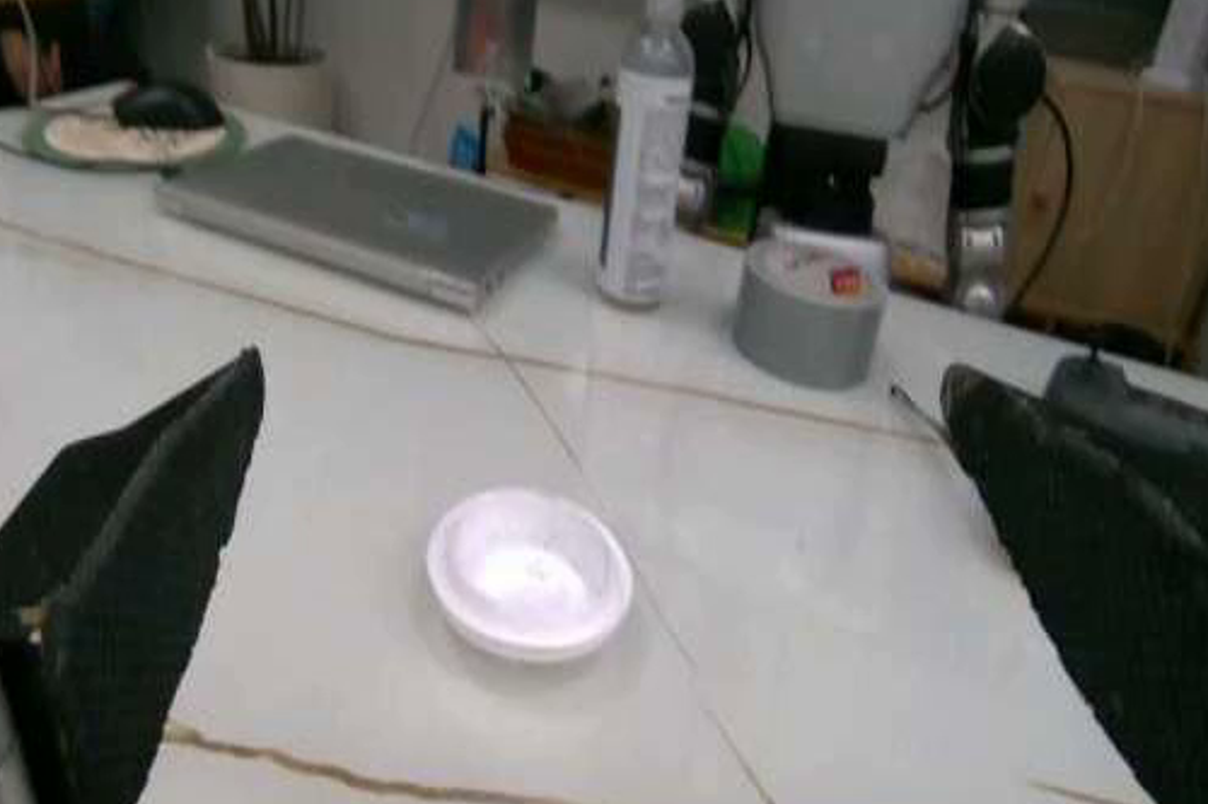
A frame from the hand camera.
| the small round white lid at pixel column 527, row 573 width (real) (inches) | 3.6 |
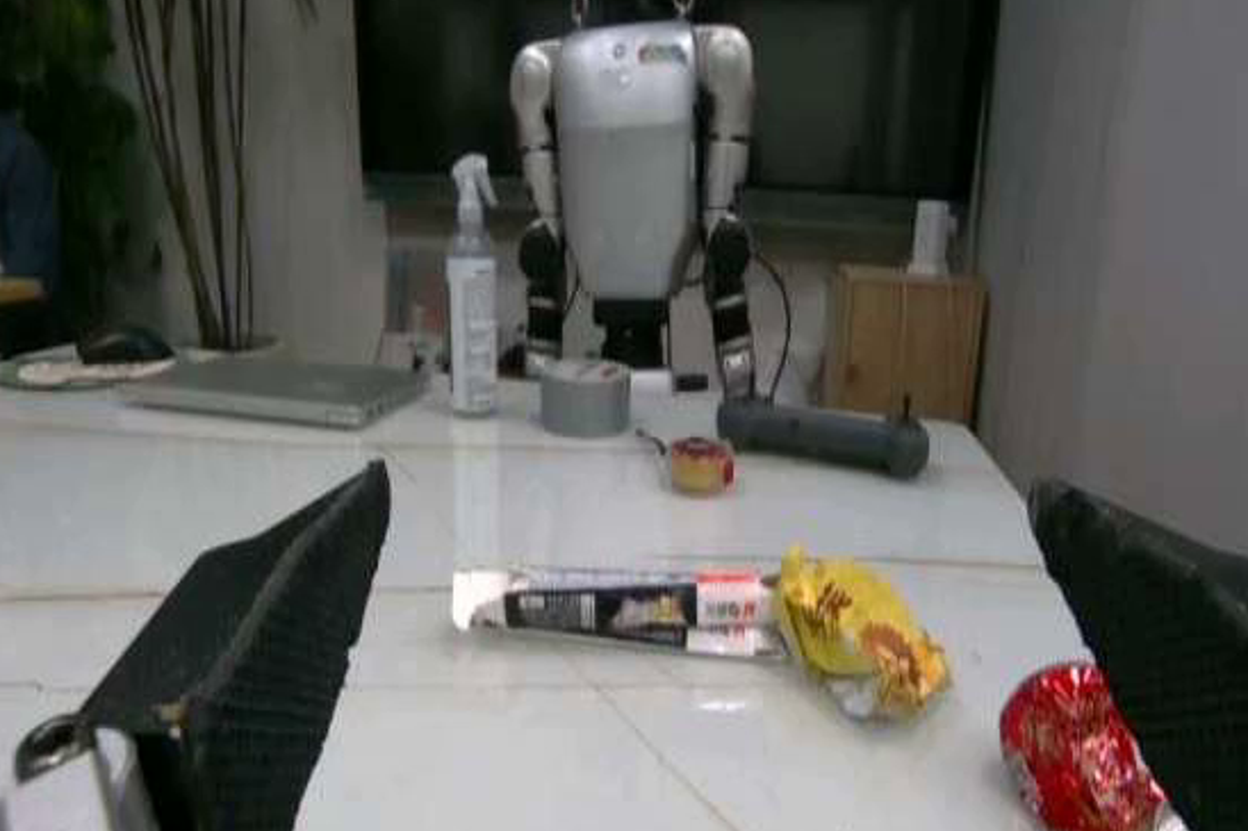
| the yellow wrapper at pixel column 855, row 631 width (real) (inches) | 2.4 |
